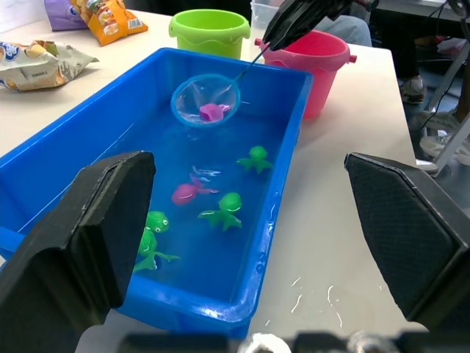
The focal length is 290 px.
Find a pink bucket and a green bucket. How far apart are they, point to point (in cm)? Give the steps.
Pink bucket: at (328, 48), depth: about 38.1 cm
Green bucket: at (214, 32), depth: about 35.7 cm
Offset in the image plane: about 15.1 cm
Depth offset = 38.1 - 35.7 = 2.4 cm
Distance = sqrt(offset in the image plane^2 + depth offset^2) = sqrt(15.1^2 + 2.4^2) = 15.3 cm
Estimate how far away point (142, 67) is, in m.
0.312
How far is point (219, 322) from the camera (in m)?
0.128
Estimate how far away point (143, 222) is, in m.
0.086
